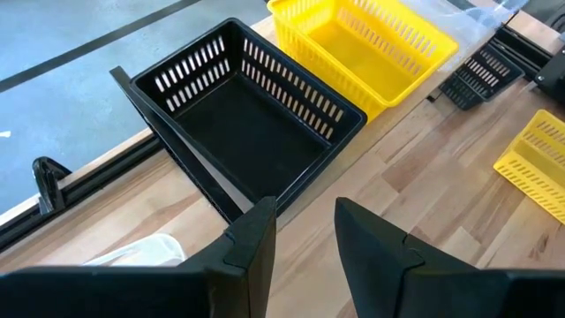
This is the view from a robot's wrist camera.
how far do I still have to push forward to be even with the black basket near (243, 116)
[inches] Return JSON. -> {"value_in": 7.2}
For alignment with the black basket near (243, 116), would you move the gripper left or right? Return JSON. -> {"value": "left"}
